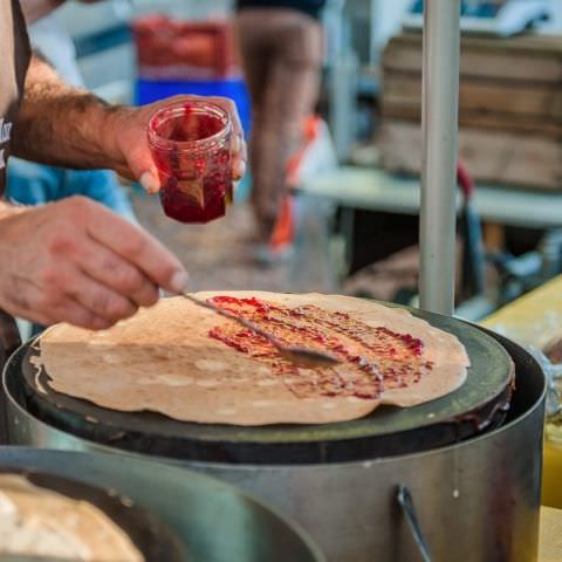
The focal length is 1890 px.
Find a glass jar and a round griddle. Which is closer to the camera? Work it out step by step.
Glass jar: pixel (192, 159), depth ≈ 169.8 cm
Round griddle: pixel (287, 440), depth ≈ 141.0 cm
Comparison: 141.0 < 169.8
Answer: round griddle
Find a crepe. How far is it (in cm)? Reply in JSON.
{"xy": [246, 379], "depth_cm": 151.7}
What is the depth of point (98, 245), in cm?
138.4
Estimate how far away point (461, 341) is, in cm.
162.6
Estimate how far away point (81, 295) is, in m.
1.407
